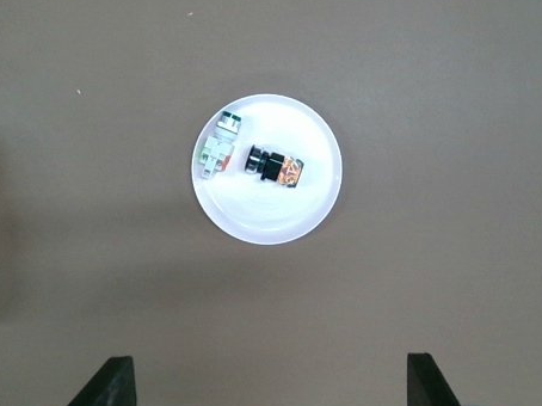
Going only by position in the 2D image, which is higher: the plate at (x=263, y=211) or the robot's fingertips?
In the 2D image, the plate at (x=263, y=211) appears higher than the robot's fingertips.
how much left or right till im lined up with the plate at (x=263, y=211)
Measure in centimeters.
For the plate at (x=263, y=211): 3.3 centimeters to the left.
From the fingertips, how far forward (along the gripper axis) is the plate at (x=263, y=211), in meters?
About 0.425 meters.
